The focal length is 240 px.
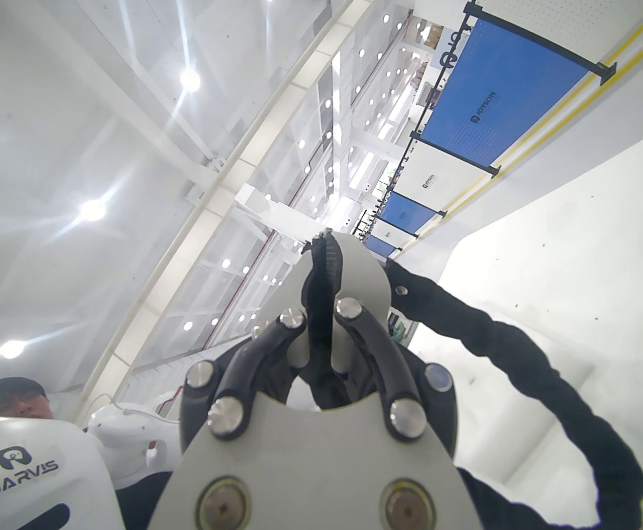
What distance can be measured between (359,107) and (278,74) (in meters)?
2.881

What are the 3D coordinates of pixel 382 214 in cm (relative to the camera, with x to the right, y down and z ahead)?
(118.1, -82.6, 468.8)

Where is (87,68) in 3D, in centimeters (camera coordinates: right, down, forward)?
(-272.2, -219.2, 245.3)

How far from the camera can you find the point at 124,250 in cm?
381.5

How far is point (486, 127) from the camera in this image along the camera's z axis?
2.483 meters

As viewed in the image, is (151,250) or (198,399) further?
(151,250)

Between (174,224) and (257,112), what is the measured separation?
2787mm

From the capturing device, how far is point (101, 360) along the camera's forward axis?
391.5 centimetres

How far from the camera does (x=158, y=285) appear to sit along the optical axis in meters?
4.208

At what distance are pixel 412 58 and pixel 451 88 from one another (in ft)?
19.190

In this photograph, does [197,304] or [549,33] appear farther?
[197,304]

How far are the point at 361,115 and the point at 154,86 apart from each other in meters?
5.401

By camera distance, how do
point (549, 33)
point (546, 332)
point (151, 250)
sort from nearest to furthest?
point (546, 332), point (549, 33), point (151, 250)

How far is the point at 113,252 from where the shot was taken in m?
3.685

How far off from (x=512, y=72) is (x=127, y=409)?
3.078m

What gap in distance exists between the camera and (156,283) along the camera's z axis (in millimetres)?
4211

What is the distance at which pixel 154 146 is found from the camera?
11.596 ft

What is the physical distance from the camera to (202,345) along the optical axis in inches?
261.22

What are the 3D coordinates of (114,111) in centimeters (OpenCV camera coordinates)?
(-269.6, -189.9, 289.2)

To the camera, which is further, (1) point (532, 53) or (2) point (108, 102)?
(2) point (108, 102)

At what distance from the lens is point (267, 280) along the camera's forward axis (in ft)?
23.920

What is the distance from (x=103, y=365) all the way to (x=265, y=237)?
14.337 ft

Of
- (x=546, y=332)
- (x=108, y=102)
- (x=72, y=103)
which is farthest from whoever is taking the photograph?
(x=108, y=102)
